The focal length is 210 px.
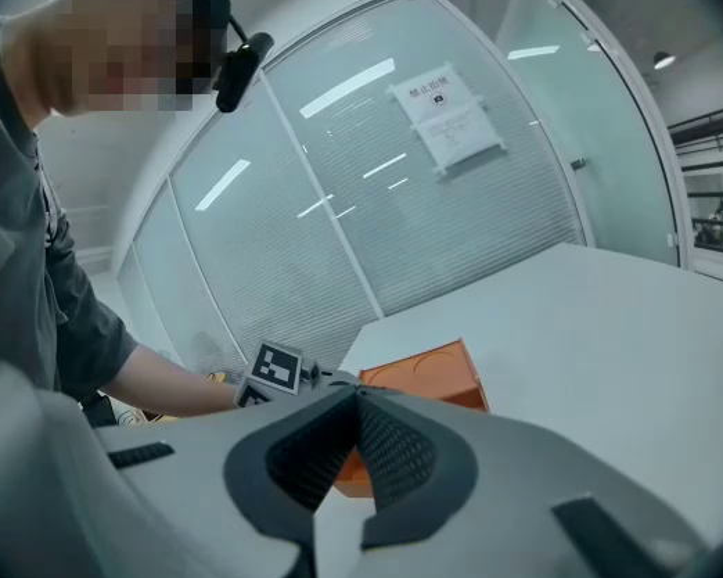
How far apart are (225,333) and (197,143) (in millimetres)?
1428

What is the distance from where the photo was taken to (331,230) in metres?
0.99

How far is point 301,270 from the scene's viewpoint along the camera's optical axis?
3.591 ft

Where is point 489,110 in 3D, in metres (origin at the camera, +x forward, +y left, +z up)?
(0.668, -0.582, 0.791)

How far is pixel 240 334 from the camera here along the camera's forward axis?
4.436 feet

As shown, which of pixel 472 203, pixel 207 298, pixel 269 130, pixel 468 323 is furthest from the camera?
pixel 207 298

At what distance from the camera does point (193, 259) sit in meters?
1.30

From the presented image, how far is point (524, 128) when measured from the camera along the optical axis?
650mm

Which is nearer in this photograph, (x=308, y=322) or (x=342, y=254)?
(x=342, y=254)

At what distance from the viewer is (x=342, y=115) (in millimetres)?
833

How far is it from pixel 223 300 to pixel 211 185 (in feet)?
2.61

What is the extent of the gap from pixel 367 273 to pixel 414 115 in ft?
2.54

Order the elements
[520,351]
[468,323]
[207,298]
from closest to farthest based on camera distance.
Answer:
[520,351], [468,323], [207,298]

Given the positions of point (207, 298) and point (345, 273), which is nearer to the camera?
point (345, 273)

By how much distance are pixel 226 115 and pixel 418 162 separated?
4.166ft

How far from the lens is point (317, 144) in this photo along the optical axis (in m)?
0.90

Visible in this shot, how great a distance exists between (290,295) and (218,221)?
71.2 centimetres

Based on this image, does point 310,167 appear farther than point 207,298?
No

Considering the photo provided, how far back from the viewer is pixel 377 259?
0.98 metres

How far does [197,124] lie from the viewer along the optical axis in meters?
1.00

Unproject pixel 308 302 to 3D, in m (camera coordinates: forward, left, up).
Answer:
(1.135, 0.296, -0.078)

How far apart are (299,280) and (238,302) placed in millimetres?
530

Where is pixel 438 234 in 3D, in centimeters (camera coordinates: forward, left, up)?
(89.1, -34.6, 24.1)
